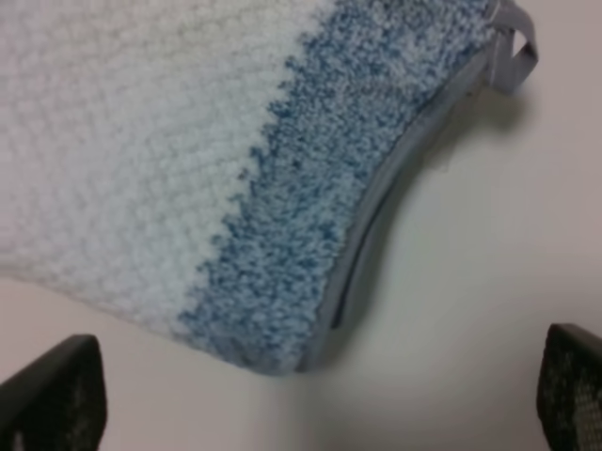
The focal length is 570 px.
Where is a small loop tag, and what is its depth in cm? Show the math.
Pixel: (509, 70)
Endpoints: (492, 46), (537, 48)
Size in pixels = √((537 − 492)² + (48 − 46)²) = 45 px
True size ≈ 1.4 cm
Depth = focal length × true size / size in pixels = 570 × 1.4 / 45 = 17.7 cm
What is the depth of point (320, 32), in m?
0.19
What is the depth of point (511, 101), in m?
0.23
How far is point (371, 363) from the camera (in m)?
0.24
